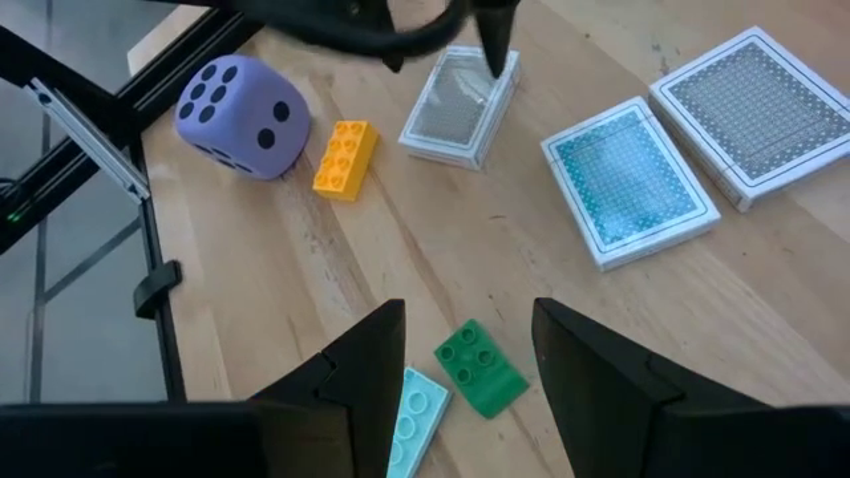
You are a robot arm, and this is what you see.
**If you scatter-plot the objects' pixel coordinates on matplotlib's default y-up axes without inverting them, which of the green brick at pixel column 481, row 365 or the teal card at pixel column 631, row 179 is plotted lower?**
the teal card

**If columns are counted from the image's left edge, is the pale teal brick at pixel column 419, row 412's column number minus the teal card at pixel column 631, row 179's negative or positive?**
negative

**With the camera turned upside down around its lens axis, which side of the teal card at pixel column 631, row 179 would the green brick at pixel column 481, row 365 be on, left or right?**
right

